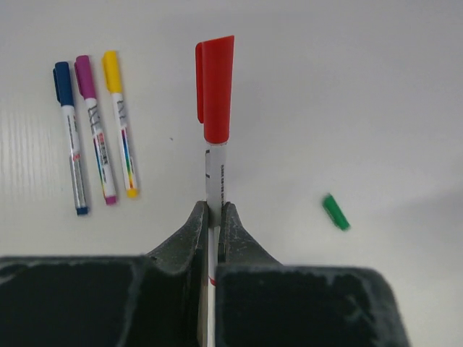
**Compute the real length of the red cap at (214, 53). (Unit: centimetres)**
4.0 centimetres

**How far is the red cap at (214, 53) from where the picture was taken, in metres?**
0.098 metres

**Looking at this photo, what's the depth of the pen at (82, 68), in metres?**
0.262 metres

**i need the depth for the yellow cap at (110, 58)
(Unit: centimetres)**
26.9 centimetres

